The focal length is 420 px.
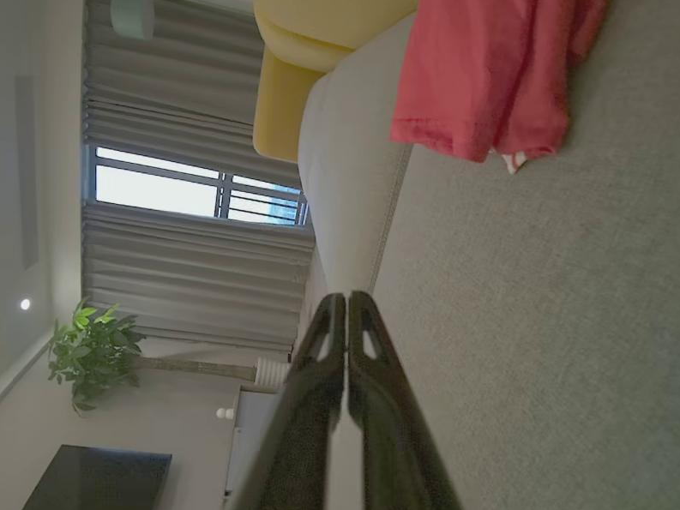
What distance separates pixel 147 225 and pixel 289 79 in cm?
202.1

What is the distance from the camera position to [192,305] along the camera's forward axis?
4106 millimetres

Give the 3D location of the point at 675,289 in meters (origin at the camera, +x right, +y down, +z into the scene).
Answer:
(0.103, 0.010, 0.126)

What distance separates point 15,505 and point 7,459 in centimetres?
38.3

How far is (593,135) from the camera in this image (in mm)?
168

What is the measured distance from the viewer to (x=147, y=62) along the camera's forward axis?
3.351m

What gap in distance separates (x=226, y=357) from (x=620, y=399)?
4.097 meters

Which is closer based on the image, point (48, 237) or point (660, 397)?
point (660, 397)

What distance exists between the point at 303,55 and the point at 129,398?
290.6 cm

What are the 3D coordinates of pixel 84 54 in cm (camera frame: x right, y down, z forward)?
(-195.5, -153.6, 324.7)

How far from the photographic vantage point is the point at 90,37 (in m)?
3.261

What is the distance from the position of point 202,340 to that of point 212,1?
2966mm

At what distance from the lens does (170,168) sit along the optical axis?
3.797 meters

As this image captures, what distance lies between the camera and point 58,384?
3.275 metres

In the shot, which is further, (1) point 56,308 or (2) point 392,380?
(1) point 56,308

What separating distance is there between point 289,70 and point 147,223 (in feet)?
6.701

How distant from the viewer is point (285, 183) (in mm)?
3791

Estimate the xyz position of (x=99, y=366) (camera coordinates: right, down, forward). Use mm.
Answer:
(-1852, 858, 3197)

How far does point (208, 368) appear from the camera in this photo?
3582 millimetres

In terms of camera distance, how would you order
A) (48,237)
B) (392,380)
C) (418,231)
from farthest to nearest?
1. (48,237)
2. (418,231)
3. (392,380)

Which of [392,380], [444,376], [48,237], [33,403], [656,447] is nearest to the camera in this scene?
[392,380]

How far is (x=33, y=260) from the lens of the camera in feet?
11.798

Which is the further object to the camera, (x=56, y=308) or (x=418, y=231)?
(x=56, y=308)
